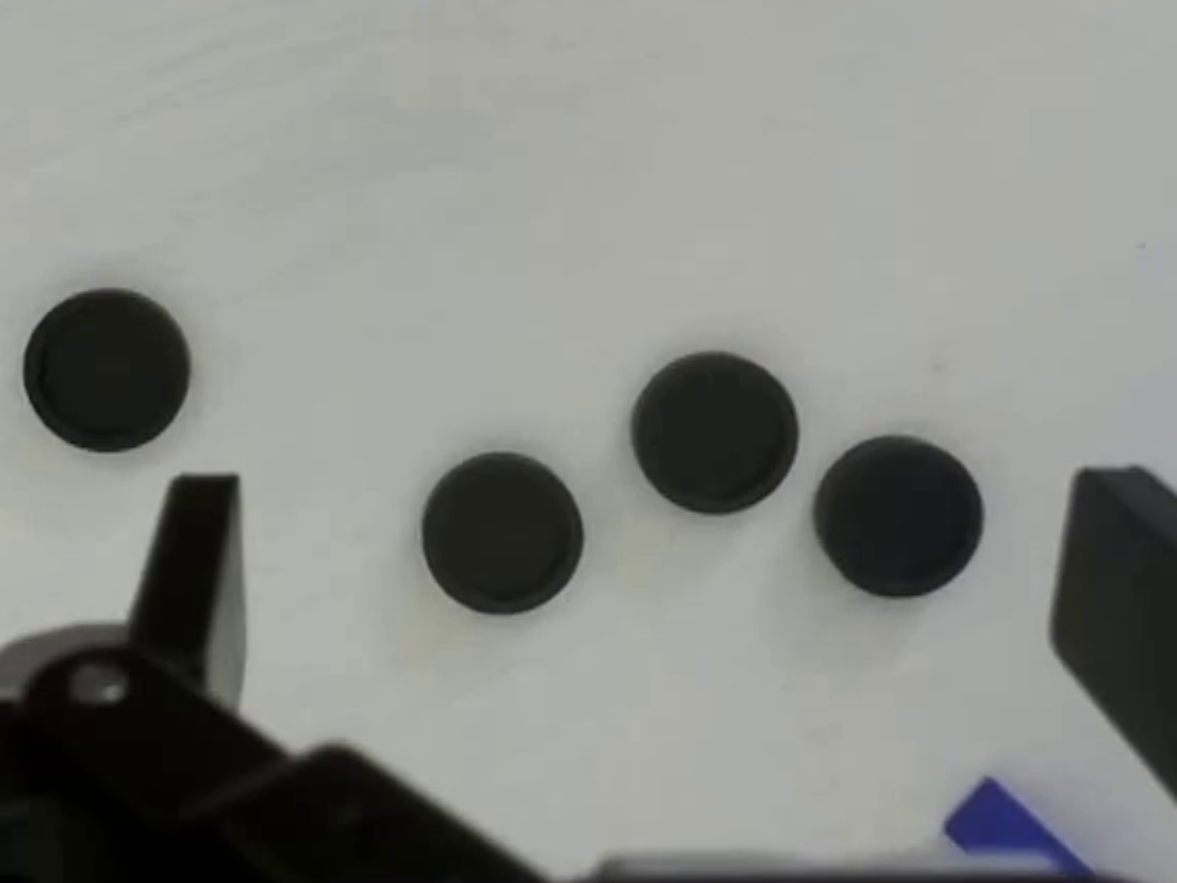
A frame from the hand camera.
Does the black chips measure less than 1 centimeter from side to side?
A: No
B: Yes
A: No
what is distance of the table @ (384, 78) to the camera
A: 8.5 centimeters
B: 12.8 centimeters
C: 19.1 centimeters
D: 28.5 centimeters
D: 28.5 centimeters
